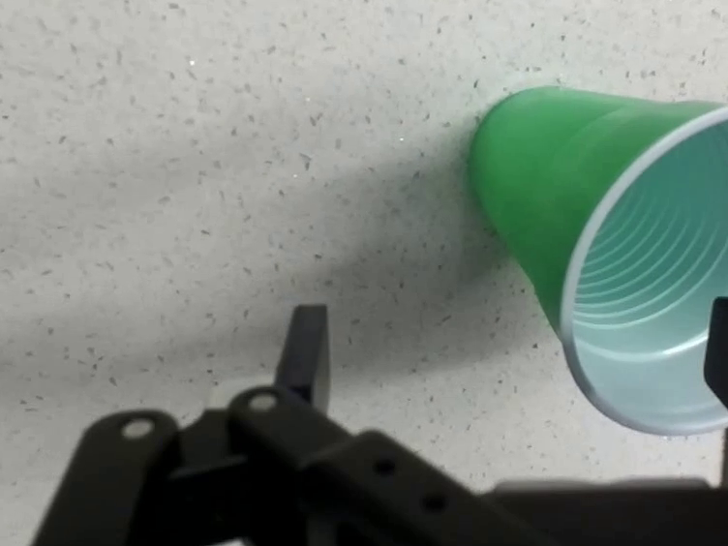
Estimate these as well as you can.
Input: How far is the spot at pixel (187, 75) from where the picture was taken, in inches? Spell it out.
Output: Nine inches.
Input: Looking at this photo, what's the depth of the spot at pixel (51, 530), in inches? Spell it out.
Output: Three inches.
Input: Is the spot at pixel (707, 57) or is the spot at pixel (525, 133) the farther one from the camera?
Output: The spot at pixel (707, 57).
